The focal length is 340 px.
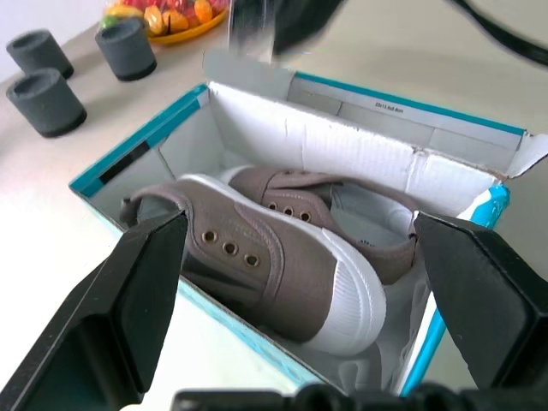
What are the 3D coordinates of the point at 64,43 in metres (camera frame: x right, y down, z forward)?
(-0.322, -0.254, 0.513)

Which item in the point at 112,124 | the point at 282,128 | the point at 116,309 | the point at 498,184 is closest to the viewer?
the point at 116,309

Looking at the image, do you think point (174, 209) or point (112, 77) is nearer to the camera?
point (174, 209)

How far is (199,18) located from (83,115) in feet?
0.72

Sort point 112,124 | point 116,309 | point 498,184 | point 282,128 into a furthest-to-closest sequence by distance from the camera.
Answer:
point 112,124
point 282,128
point 498,184
point 116,309

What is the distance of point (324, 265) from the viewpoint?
17.3 cm

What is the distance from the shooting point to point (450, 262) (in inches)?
3.27

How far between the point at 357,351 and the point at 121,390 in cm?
12.9

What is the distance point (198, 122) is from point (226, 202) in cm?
10.0

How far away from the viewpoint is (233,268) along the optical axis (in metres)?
0.17

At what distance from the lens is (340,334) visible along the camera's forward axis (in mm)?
165

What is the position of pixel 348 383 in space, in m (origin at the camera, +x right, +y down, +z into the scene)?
(0.037, 0.088, 0.168)

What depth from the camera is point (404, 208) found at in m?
0.20

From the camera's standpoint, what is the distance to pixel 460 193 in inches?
7.03

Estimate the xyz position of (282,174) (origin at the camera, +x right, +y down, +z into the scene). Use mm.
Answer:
(6, -22, 226)

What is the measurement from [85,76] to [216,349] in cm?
45.8

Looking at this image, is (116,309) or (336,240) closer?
(116,309)

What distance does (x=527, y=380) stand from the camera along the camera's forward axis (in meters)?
0.06

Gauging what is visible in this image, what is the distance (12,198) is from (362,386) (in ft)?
1.21

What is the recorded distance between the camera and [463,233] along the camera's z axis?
79mm

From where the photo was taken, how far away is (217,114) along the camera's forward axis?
0.892 feet

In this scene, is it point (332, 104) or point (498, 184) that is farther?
point (332, 104)

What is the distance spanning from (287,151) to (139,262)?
0.615ft
